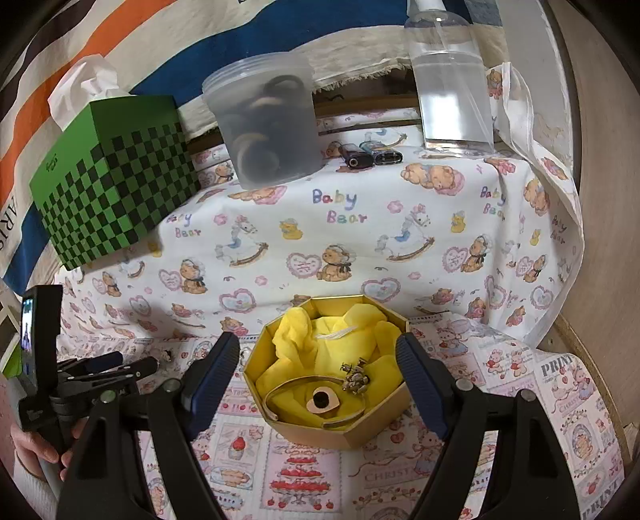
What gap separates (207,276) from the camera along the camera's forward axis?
206 millimetres

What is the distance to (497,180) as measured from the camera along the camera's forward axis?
14.6 cm

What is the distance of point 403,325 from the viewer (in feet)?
0.545

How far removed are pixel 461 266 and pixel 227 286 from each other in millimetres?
212

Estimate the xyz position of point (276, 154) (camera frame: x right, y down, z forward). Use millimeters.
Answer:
(-32, -88, 171)

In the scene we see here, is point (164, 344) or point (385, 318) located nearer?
point (385, 318)

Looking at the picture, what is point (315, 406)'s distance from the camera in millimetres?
151

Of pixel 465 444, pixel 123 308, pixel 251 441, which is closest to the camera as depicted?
pixel 465 444

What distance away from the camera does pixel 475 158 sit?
15.1cm

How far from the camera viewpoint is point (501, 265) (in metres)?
0.171

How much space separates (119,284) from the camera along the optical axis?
0.703ft

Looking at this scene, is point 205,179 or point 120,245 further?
point 205,179

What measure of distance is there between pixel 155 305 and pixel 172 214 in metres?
0.108

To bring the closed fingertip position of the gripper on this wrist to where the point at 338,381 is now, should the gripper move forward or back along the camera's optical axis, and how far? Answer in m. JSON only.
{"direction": "forward", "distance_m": 0.032}

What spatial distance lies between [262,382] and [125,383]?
0.396 feet

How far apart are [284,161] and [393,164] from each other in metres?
0.082

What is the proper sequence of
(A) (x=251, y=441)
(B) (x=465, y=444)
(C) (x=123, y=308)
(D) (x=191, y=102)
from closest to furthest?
(B) (x=465, y=444) → (A) (x=251, y=441) → (D) (x=191, y=102) → (C) (x=123, y=308)

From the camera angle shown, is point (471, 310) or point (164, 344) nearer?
point (471, 310)

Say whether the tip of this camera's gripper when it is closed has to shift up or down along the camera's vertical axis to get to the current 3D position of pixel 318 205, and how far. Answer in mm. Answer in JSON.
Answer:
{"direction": "up", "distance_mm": 81}

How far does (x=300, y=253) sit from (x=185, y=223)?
0.331 feet

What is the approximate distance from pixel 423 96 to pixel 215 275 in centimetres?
25.1

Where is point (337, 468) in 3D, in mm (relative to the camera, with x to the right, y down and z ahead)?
(13, 131, 122)

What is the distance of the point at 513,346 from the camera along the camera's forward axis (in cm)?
16.2

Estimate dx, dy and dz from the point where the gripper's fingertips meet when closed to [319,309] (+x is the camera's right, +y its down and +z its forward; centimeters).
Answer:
(0.0, 0.0, 9.3)

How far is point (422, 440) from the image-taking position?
0.400 ft

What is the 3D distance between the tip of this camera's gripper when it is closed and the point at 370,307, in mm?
74

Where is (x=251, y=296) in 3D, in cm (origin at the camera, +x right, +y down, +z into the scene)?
(-6.1, 2.4, 21.7)
